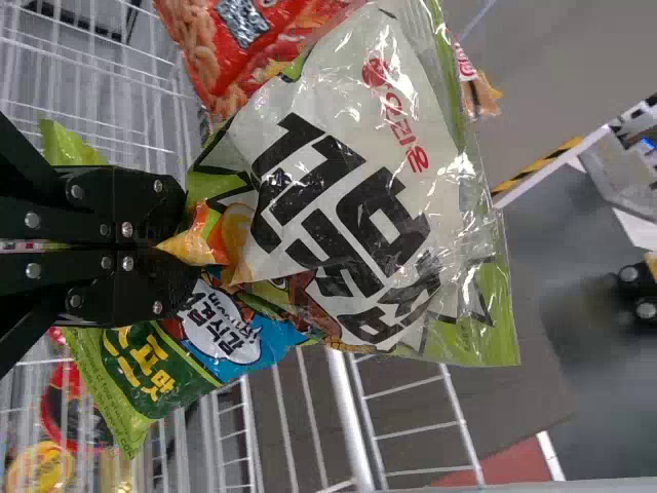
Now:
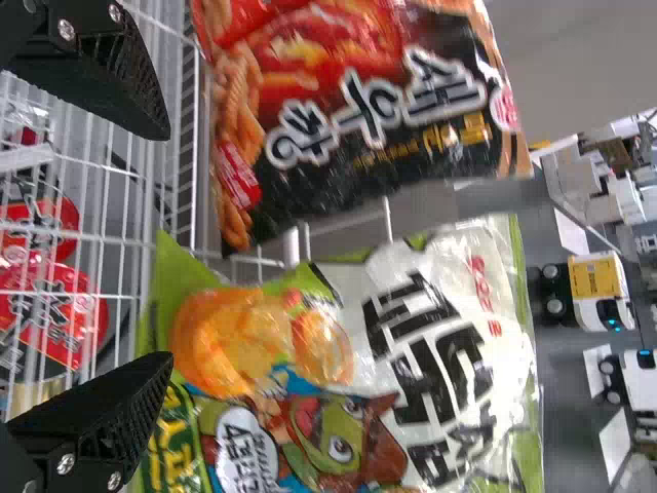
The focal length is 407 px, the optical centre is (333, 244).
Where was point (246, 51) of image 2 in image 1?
[234, 89]
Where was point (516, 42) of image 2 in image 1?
[513, 53]
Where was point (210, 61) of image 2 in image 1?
[210, 108]
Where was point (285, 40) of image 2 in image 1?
[262, 68]
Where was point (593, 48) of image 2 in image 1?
[592, 37]
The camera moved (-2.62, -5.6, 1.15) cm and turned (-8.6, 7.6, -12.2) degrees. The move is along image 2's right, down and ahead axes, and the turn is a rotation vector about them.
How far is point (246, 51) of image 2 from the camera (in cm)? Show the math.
In image 1: (234, 89)
Lens distortion: small
With the camera's turn undone = (234, 89) rotated by (8.6, -7.6, 12.2) degrees = (211, -20)
Disparity in y = -20 - 51 = -71 px
Pixels from centre = -20 - 244 = -264 px
Depth = (focal length * move down - pixels from centre * move ahead) / disparity = (407 * (-5.6) - (-264) * 1.15) / (-71) = (-2279.2 - (-303.6)) / (-71) = -1975.6 / (-71) = 27.8 cm
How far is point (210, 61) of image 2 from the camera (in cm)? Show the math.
In image 1: (210, 108)
Lens distortion: small
With the camera's turn undone = (210, 108) rotated by (8.6, -7.6, 12.2) degrees = (180, -5)
Disparity in y = -5 - 61 = -66 px
Pixels from centre = -5 - 244 = -249 px
Depth = (focal length * move down - pixels from centre * move ahead) / disparity = (407 * (-5.6) - (-249) * 1.15) / (-66) = (-2279.2 - (-286.35)) / (-66) = -1992.85 / (-66) = 30.2 cm
